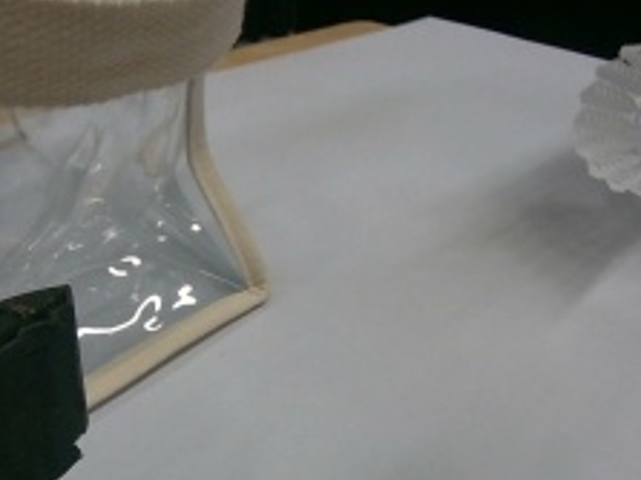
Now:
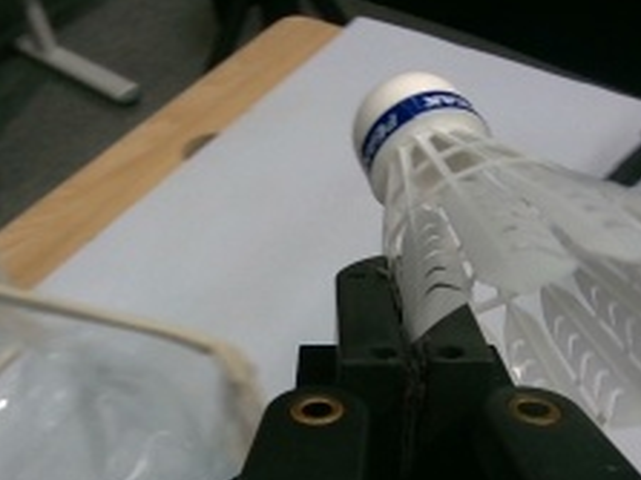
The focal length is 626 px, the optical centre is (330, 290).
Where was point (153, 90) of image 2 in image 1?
hidden
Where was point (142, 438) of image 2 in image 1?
[105, 215]
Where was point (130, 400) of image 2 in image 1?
[106, 190]
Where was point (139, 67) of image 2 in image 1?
hidden
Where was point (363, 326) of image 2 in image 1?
on the gripper
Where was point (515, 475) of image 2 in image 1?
on the gripper
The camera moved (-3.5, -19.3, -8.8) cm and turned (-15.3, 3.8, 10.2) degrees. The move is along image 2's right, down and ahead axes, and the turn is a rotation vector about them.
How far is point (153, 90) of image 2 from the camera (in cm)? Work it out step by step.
In image 1: hidden, so can't triangulate
Depth by eye ≈ 168.5 cm
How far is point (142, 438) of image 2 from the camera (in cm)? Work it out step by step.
In image 1: (105, 215)
Lens distortion: small
Corrected for the turn = (105, 215) rotated by (15.3, -3.8, -10.2) degrees = (14, 82)
Shift in y = 82 − 438 = -356 px
Pixels from centre = 82 − 290 = -208 px
Depth = (focal length × move down − pixels from centre × move ahead) ÷ shift = (626 × (-19.3) − (-208) × (-8.8)) ÷ (-356) = (-12081.8 − 1830.4) ÷ (-356) = -13912.2 ÷ (-356) = 39.1 cm
